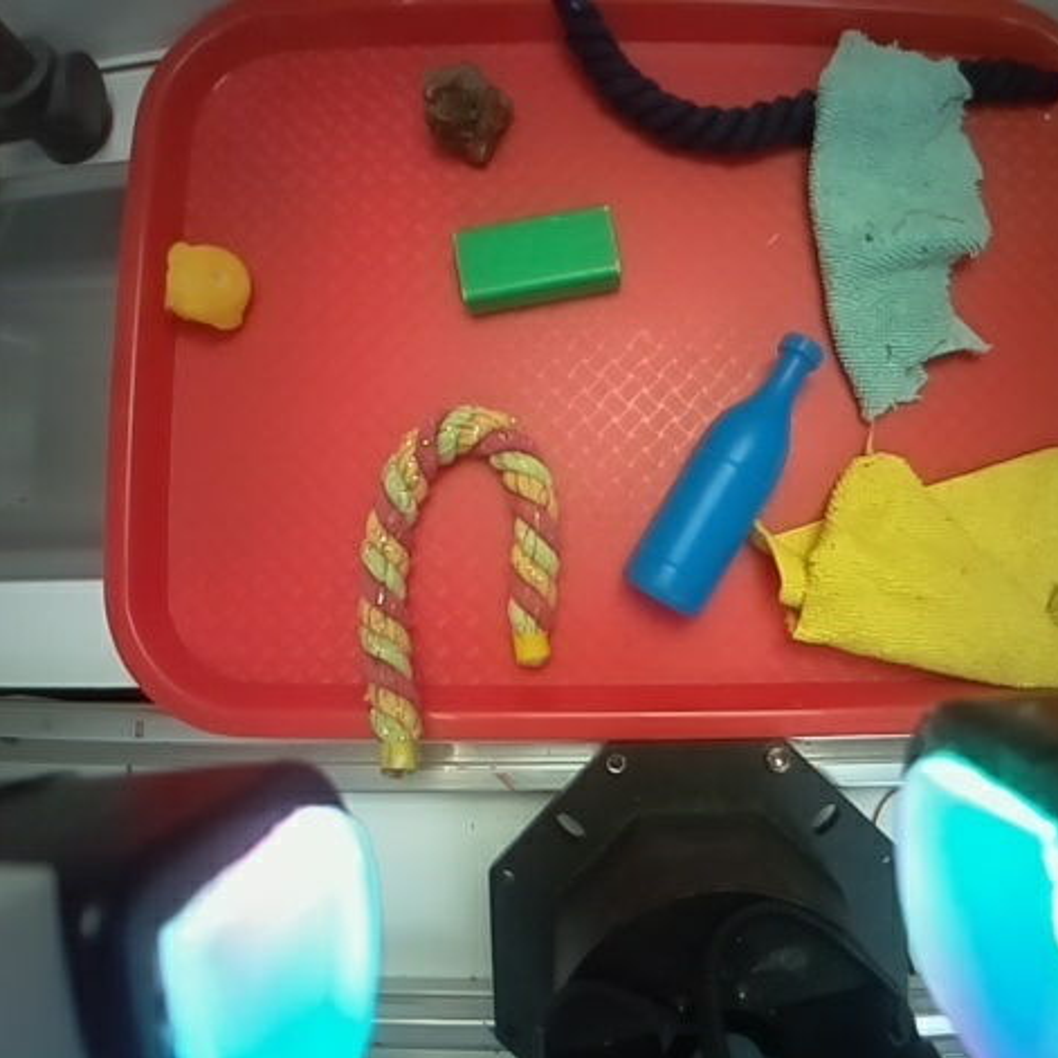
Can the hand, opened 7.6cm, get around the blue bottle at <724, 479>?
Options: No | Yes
Yes
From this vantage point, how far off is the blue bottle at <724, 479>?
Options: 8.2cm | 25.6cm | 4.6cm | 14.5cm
25.6cm
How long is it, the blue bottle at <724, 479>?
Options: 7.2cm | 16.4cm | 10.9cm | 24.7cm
10.9cm
